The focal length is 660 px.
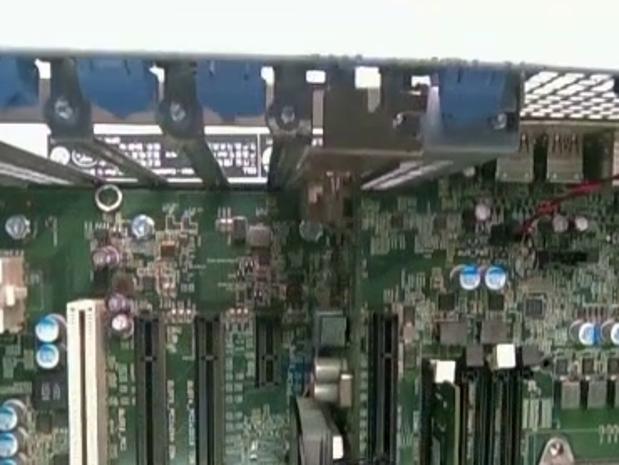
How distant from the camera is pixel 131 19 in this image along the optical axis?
0.271ft

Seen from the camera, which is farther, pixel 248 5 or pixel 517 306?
pixel 517 306

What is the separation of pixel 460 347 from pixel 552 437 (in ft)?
0.164

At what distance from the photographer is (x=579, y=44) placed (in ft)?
0.285

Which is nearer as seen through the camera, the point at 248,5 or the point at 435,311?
the point at 248,5

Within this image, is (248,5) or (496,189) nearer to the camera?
(248,5)

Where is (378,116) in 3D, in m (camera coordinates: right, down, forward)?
(0.013, -0.022, 0.125)

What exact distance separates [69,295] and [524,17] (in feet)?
0.611

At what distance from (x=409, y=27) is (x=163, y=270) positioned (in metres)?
0.163

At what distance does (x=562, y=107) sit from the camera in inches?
7.47

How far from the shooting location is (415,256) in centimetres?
23.7

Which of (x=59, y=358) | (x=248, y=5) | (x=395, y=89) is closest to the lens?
(x=248, y=5)

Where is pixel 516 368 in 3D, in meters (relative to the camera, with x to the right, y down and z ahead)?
(0.072, 0.048, 0.225)

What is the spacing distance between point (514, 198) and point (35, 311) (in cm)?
17.3

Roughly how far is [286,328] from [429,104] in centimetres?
12.5

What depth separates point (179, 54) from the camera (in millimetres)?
84

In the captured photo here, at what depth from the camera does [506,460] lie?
9.27 inches

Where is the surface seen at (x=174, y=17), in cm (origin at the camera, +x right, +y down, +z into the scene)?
(-1.6, -2.6, 8.3)

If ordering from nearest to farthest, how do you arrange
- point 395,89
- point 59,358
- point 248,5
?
point 248,5 → point 395,89 → point 59,358

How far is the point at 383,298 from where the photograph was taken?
0.235 metres

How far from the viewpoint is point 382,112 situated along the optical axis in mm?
125

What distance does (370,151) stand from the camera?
0.414ft
